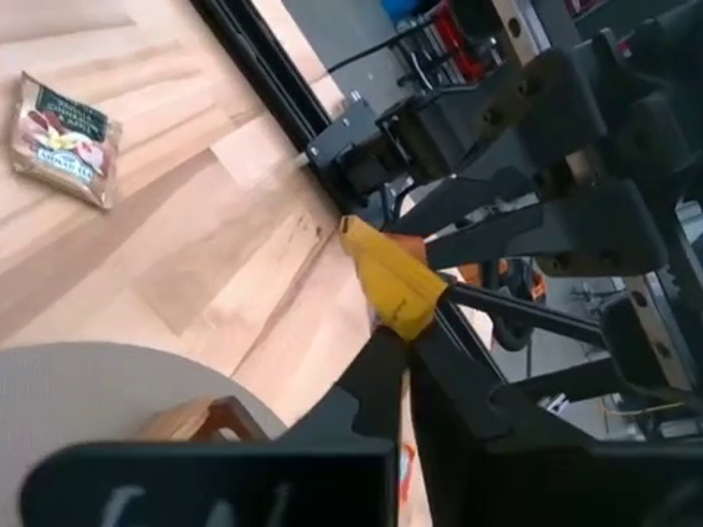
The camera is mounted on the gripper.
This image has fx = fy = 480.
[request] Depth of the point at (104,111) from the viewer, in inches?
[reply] Approximately 13 inches.
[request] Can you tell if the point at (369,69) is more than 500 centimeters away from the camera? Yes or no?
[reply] No.
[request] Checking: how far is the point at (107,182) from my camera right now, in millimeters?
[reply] Approximately 318 millimeters.
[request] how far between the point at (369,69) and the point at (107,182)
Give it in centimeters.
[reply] Approximately 304 centimeters.
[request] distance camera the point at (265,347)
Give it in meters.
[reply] Approximately 0.38 meters.
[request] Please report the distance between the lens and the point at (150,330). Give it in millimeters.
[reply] Approximately 304 millimeters.
